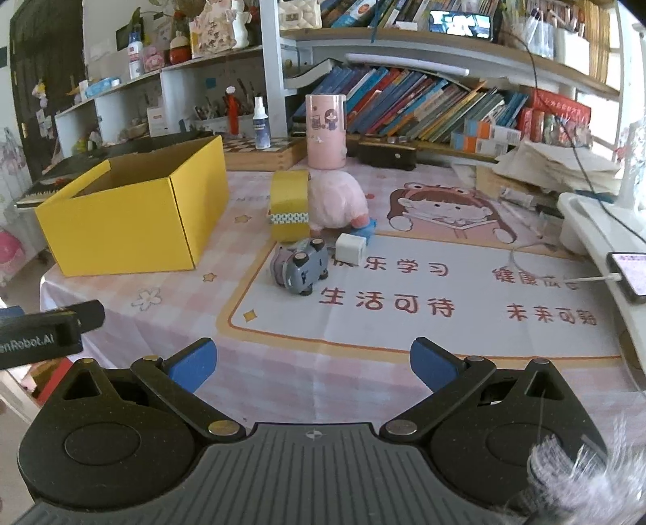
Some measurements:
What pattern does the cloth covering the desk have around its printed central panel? It has a pale pink and white checked pattern.
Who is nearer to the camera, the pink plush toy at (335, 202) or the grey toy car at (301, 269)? The grey toy car.
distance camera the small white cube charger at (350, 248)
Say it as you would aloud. Thirteen inches.
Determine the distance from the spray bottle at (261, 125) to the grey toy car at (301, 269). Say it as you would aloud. Seventeen inches.
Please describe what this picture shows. A black robotic gripper faces a cluttered desk holding an open yellow box, a small grey toy vehicle, a pink soft-looking object and other small items, with shelves of books behind them.
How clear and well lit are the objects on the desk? The objects on the desk are evenly lit and reasonably sharp.
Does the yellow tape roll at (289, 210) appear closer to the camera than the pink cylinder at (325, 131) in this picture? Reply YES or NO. YES.
